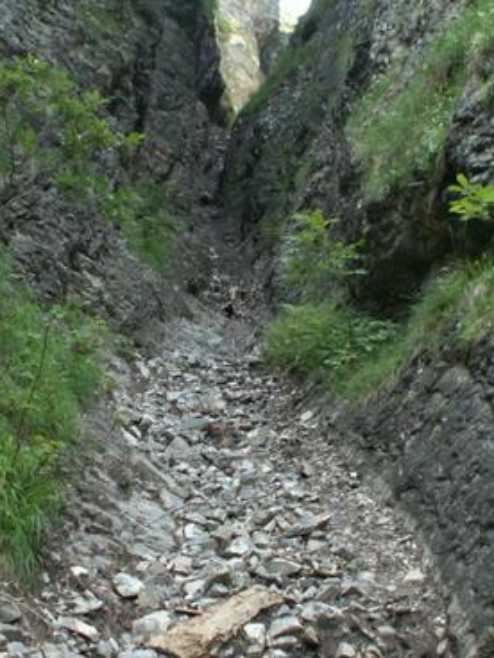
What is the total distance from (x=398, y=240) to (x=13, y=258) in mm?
4505

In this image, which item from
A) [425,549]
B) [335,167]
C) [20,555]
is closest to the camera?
[20,555]

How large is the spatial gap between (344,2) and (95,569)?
1843cm

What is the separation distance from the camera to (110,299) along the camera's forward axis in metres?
12.2

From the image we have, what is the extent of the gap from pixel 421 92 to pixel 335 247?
2323mm

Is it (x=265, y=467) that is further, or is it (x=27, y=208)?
(x=27, y=208)

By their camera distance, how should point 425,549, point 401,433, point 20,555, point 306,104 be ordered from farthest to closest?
point 306,104 → point 401,433 → point 425,549 → point 20,555

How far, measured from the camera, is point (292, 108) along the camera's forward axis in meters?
21.0

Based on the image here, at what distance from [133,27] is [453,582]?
1657cm

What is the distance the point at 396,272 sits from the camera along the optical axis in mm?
10507

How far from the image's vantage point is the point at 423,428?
7.73 m

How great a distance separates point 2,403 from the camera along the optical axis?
6708 millimetres

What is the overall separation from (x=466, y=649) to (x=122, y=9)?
55.9ft

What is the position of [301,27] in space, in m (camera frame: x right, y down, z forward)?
(1.50, -8.27, 24.65)

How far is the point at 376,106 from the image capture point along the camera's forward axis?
14.1m

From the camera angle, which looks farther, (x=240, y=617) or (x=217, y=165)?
(x=217, y=165)

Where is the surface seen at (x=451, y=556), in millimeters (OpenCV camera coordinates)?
(1466, 1632, 6167)

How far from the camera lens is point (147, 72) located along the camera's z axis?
2017 centimetres

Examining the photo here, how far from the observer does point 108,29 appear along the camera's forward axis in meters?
18.3

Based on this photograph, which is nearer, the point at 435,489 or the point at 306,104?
the point at 435,489

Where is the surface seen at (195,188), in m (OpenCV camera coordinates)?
(-1.23, -3.37, 21.36)

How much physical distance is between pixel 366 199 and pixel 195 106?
13242mm

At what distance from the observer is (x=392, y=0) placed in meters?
16.1
